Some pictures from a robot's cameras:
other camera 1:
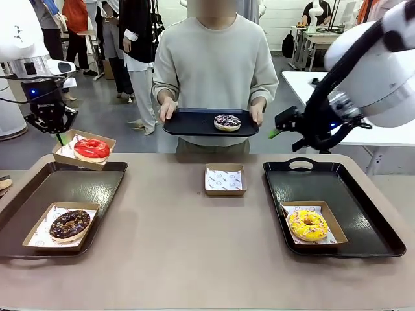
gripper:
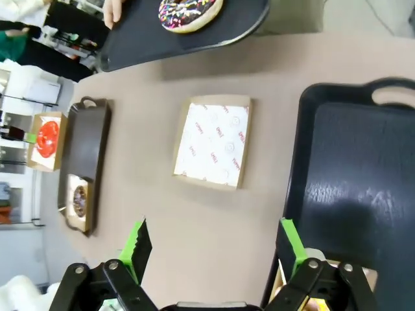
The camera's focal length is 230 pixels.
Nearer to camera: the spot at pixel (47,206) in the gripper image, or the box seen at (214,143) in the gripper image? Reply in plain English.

Between the box seen at (214,143) in the gripper image and the spot at pixel (47,206) in the gripper image, the nearer to the camera turns out to be the box seen at (214,143) in the gripper image.

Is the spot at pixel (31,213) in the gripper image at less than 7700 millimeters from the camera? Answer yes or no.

yes

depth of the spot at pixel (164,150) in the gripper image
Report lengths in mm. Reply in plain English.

Seen from the camera, the spot at pixel (164,150) in the gripper image lies at a depth of 465 millimeters.

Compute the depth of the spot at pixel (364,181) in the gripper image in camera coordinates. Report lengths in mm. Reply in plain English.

The spot at pixel (364,181) in the gripper image appears at a camera distance of 257 millimeters.

